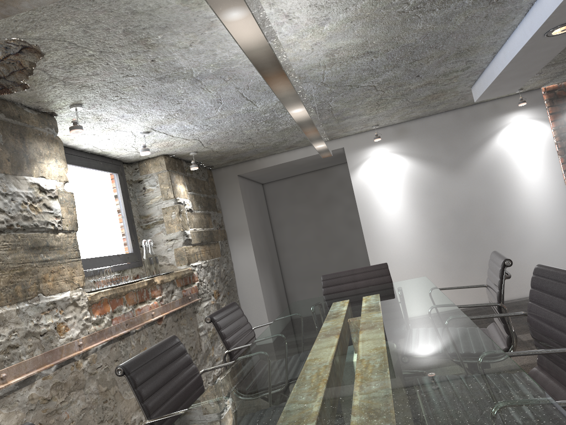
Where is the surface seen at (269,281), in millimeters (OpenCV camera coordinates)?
(-172, 875, 6230)

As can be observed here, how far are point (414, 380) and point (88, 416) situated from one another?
2043 millimetres

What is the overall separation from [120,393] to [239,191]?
320cm

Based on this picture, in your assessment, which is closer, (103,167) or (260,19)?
(260,19)

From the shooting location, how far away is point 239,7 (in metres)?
1.03

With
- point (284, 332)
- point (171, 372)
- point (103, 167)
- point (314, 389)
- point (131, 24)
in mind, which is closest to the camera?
point (314, 389)

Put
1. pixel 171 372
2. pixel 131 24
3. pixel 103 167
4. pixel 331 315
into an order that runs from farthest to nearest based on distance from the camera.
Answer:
pixel 103 167
pixel 331 315
pixel 131 24
pixel 171 372

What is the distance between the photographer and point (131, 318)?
3.21 m

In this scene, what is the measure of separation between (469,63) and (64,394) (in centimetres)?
348

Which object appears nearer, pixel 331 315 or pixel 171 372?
pixel 171 372

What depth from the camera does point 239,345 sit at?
265 centimetres

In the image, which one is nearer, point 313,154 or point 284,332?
point 284,332

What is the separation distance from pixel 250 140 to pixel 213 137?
0.54 m

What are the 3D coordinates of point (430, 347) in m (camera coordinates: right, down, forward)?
(0.46, 0.42, 1.53)

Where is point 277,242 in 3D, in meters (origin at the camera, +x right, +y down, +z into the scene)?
(-0.08, 0.43, 7.11)

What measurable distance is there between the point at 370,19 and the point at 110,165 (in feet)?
8.61

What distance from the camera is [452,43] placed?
318 cm

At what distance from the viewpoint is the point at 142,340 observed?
132 inches

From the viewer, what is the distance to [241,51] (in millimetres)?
2573

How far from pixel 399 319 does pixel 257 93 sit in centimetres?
192

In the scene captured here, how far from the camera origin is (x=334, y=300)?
119 inches

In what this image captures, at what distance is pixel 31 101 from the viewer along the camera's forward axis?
2638mm

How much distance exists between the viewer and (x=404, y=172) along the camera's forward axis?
18.0ft
